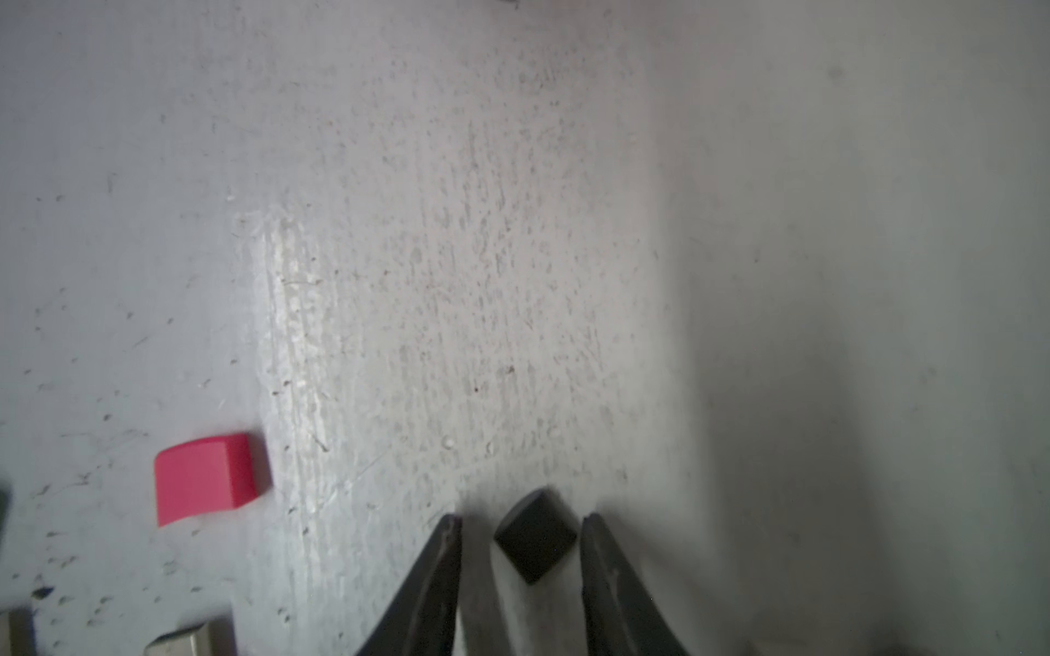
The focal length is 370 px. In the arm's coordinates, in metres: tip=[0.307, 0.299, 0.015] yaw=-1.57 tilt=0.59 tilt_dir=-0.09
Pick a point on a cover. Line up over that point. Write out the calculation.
Cover: pixel (536, 537)
Going straight down, the gripper lands at: (523, 535)
Error right in the image ≈ 0.003 m
Error up in the image ≈ 0.000 m
Image right, in the arm's axes = (cos(yaw), sin(yaw)) = (cos(-1.57), sin(-1.57)) = (0.001, -1.000)
Image up, in the arm's axes = (-sin(yaw), cos(yaw)) = (1.000, 0.001)
Move = error right * image right + error up * image up = 0.003 * (0.001, -1.000) + 0.000 * (1.000, 0.001) = (0.000, -0.003) m
Goal = tip + move = (0.307, 0.299) + (0.000, -0.003) = (0.307, 0.296) m
Distance to move = sqrt(0.000^2 + (-0.003)^2) = 0.003 m
Lined up already (within 0.02 m)? 0.003 < 0.02, so yes
